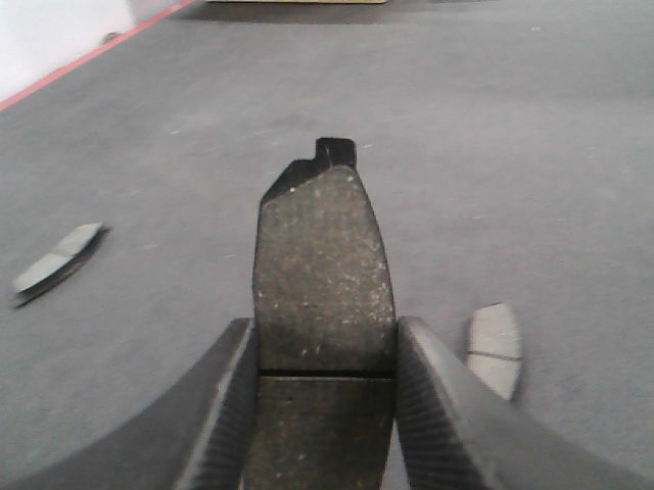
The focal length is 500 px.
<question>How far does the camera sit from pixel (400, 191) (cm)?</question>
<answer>53.6</answer>
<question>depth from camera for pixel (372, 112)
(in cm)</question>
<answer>68.1</answer>
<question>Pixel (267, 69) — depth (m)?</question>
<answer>0.850</answer>
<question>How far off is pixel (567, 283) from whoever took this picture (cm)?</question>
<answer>40.9</answer>
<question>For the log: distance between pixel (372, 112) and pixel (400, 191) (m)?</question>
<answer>0.187</answer>
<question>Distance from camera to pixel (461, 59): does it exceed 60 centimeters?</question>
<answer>Yes.</answer>
